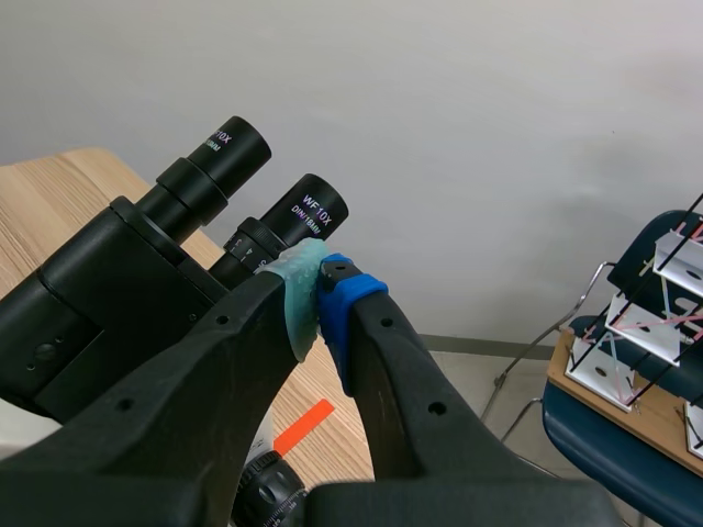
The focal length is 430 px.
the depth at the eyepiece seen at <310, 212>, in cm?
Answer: 19.1 cm.
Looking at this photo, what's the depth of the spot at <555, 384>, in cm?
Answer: 100.6 cm.
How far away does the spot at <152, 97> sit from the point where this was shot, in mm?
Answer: 932 mm.
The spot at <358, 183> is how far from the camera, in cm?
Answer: 110.2 cm.
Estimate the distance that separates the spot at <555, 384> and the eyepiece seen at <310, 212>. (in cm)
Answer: 99.9 cm.
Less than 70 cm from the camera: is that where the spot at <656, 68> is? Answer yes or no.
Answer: No.
